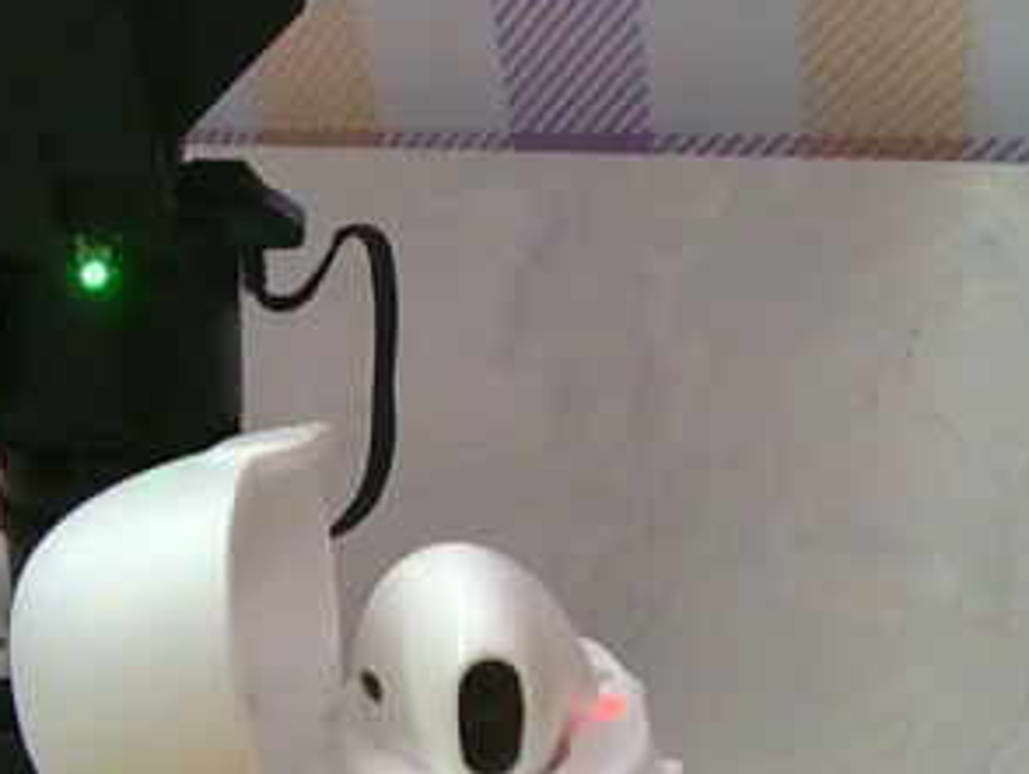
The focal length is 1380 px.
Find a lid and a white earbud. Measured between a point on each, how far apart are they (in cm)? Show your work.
Lid: pixel (176, 667), depth ≈ 6.7 cm
White earbud: pixel (470, 660), depth ≈ 7.0 cm
Difference in the image plane ≈ 1.4 cm
Depth difference = 7.0 - 6.7 = 0.3 cm
Distance = √(difference in the image plane² + depth difference²) = √(1.4² + 0.3²) = 1.4 cm
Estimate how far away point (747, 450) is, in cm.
51.9
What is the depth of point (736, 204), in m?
0.683
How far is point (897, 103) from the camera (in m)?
0.738
